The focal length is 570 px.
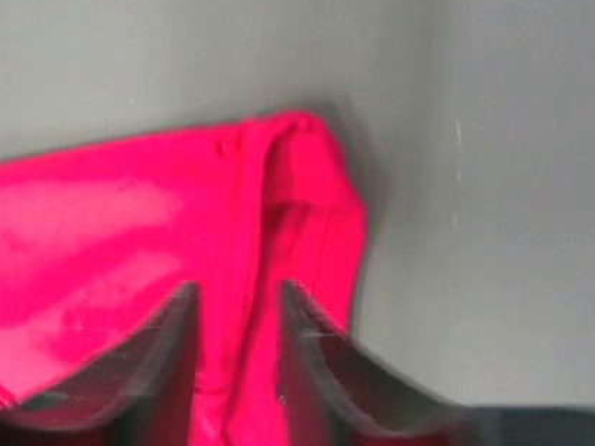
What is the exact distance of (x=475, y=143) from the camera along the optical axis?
17.4 cm

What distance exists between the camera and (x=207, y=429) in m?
0.22

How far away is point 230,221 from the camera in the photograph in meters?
0.20

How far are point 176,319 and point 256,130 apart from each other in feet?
0.30

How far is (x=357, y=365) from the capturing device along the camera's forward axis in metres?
0.09

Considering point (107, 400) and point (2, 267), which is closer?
point (107, 400)

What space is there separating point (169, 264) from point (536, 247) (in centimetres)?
12.5

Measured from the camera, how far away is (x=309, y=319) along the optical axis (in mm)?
114

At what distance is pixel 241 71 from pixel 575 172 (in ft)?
0.35

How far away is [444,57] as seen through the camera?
17.1 cm

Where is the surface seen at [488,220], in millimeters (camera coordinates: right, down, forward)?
(58, -1, 178)

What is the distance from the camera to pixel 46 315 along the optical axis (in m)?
0.24

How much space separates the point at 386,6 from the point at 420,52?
0.69 inches

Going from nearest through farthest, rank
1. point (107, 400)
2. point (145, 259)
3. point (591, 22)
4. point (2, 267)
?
point (107, 400)
point (591, 22)
point (145, 259)
point (2, 267)

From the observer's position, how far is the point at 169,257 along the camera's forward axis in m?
0.21

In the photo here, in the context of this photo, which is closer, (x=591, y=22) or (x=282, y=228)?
(x=591, y=22)

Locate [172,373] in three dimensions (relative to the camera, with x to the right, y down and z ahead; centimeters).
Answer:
(-2.0, 2.4, 8.9)

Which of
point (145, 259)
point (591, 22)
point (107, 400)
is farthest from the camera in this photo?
point (145, 259)

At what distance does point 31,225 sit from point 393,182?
151mm

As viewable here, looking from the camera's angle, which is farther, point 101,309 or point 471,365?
point 101,309

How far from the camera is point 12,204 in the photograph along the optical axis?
231 millimetres

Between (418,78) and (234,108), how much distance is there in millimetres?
62

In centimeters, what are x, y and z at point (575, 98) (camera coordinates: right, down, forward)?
(7.7, -3.5, 16.3)
